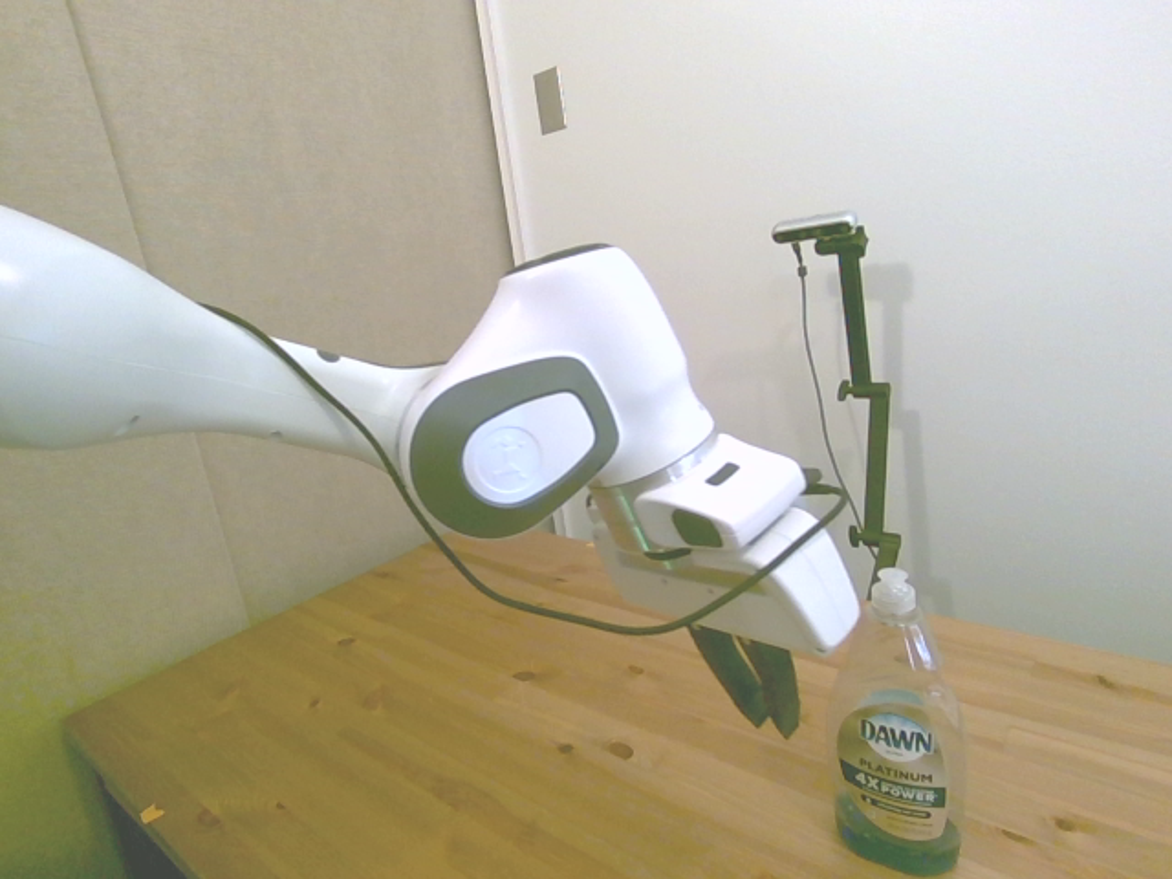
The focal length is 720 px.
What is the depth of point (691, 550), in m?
0.413
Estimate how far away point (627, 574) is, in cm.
51.4
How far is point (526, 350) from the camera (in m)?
0.375
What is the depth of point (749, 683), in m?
0.502
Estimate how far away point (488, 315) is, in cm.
39.1
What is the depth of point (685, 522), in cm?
39.2
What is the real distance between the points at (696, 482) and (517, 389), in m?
0.116
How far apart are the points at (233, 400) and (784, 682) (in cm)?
37.8
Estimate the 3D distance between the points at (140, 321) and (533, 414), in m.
0.186
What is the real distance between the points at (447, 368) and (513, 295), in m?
0.052
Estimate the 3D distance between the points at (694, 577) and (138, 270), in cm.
34.1
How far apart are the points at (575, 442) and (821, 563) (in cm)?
14.5
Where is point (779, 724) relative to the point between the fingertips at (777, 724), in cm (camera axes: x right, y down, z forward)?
-0.5, -0.9, -2.4
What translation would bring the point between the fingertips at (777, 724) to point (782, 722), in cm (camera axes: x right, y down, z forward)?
-0.4, -1.2, -2.9
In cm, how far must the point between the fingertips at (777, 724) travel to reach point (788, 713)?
3.2
